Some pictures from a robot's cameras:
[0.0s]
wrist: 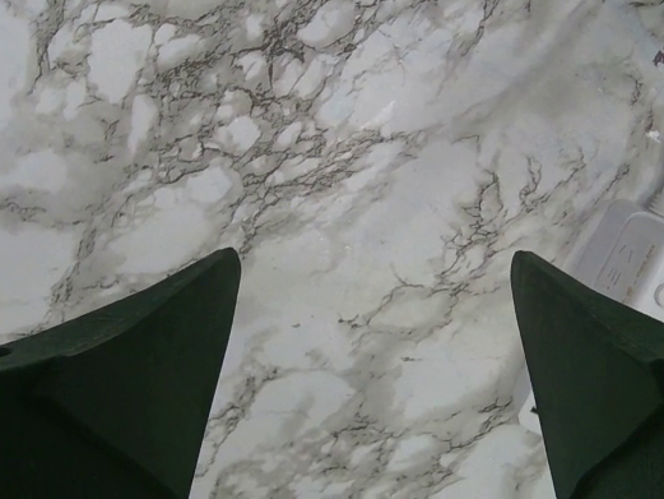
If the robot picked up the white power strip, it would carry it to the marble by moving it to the left in the frame.
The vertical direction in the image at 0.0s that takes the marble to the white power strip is down.
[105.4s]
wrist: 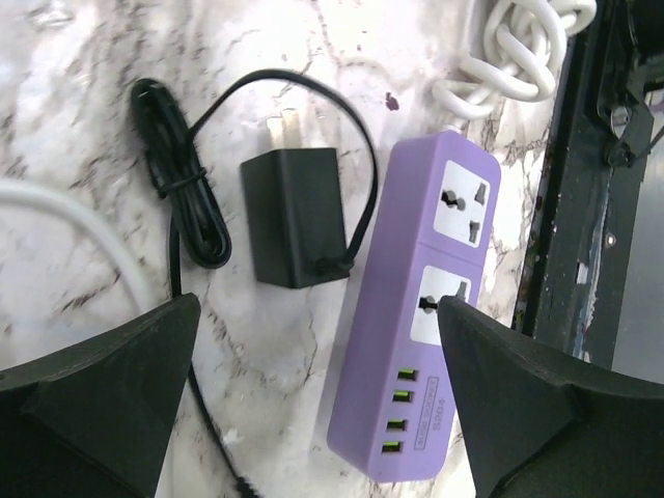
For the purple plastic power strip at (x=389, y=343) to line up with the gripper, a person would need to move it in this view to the left.
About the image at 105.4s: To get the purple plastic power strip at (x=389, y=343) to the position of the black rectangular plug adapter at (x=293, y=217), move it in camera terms 4 centimetres left, 5 centimetres up and 3 centimetres back.
